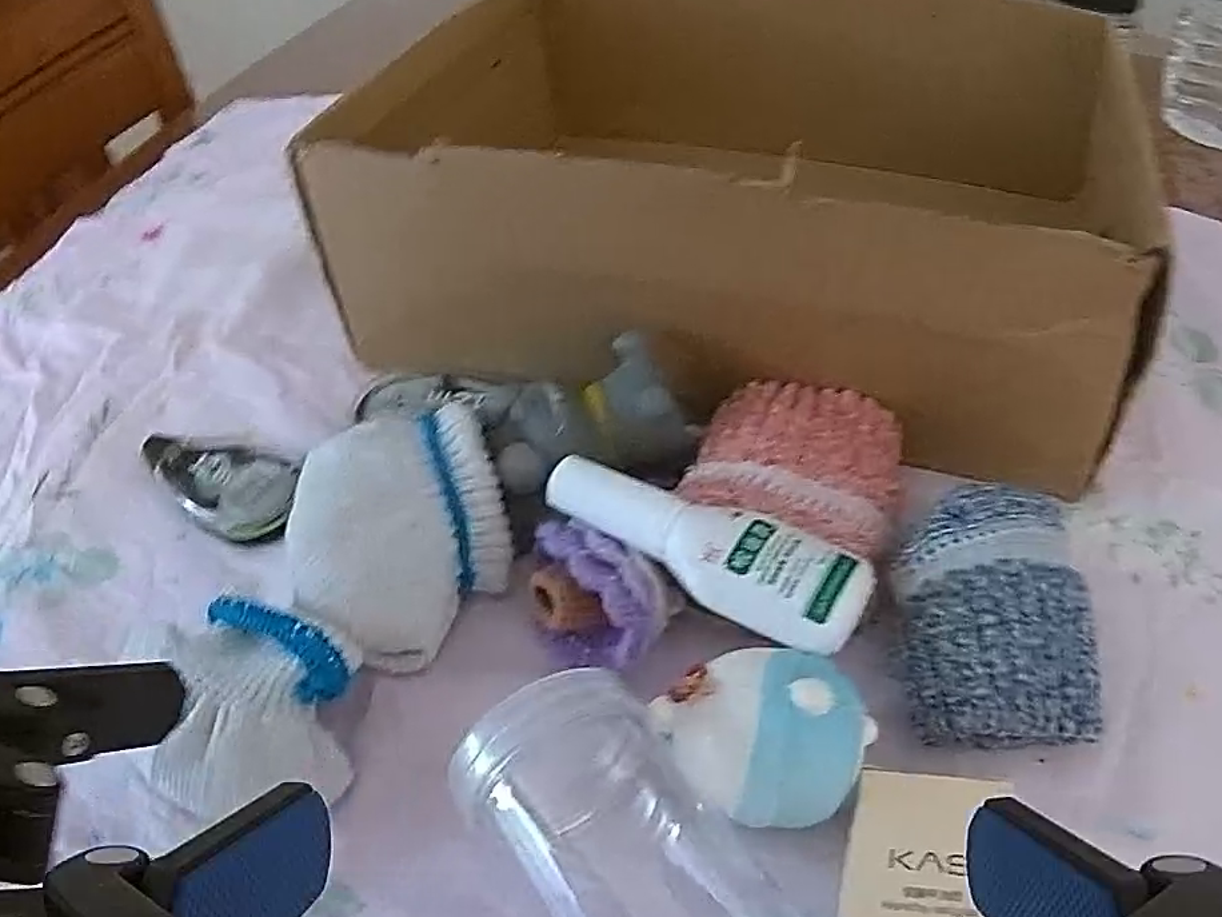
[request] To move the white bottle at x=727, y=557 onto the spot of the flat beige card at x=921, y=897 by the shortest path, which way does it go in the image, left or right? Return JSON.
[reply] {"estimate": "right"}
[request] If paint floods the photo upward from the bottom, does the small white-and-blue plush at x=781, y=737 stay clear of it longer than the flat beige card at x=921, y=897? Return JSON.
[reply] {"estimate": "yes"}
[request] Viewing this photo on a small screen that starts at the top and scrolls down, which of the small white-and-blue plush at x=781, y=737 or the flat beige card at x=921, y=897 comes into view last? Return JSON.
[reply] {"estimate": "the flat beige card"}
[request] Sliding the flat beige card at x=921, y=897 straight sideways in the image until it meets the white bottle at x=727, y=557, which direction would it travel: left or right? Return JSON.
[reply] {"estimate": "left"}
